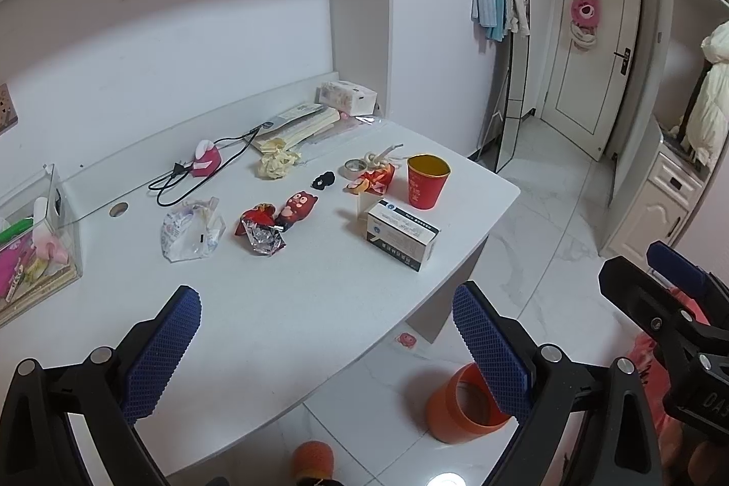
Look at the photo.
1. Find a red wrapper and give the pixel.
<374, 180>
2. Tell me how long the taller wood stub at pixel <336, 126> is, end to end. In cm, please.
not in this picture
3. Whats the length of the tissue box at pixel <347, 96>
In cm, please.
15.9 centimetres
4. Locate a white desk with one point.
<305, 303>
